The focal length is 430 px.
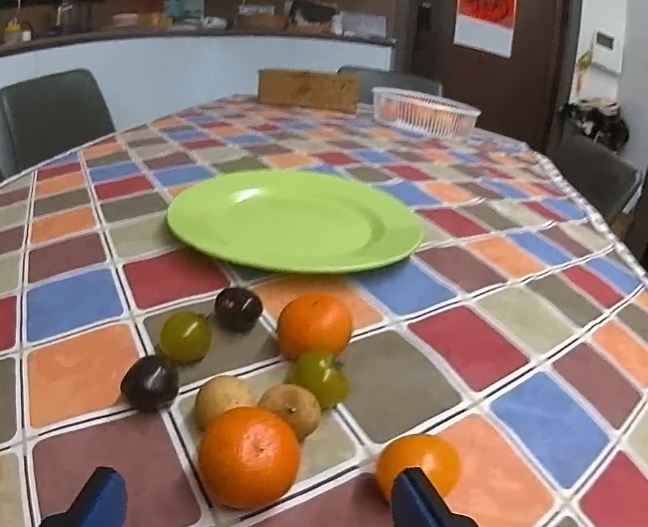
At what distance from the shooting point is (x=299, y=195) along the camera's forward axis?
0.437 metres

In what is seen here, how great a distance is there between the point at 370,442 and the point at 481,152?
2.640 ft

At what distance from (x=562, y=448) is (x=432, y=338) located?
0.106 metres

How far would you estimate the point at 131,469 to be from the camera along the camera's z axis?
15.4 centimetres

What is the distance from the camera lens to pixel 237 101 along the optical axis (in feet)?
3.604

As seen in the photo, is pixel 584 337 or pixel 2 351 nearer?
pixel 2 351

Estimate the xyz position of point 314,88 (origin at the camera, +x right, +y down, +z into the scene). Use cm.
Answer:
(-1.1, -44.6, 103.1)

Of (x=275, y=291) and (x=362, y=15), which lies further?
(x=362, y=15)

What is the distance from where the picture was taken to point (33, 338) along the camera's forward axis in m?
0.219

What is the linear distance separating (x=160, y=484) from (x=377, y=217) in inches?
11.87

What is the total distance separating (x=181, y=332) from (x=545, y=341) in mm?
246

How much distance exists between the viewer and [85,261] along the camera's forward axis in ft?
0.996

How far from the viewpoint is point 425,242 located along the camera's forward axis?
39.2 cm

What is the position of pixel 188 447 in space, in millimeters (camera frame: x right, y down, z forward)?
(-59, 80, 170)

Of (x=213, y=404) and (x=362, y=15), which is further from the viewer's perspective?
(x=362, y=15)

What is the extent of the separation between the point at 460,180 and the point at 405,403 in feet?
1.568

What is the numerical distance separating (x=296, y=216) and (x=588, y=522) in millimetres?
330

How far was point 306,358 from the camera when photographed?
200 mm

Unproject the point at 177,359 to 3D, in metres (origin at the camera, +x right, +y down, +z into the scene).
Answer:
(-0.076, 0.049, 0.209)

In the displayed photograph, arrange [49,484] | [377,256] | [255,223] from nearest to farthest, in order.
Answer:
[49,484], [377,256], [255,223]

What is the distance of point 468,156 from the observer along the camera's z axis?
783 mm

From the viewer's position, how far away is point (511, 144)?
1092 mm

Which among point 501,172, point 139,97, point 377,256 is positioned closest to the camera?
point 377,256
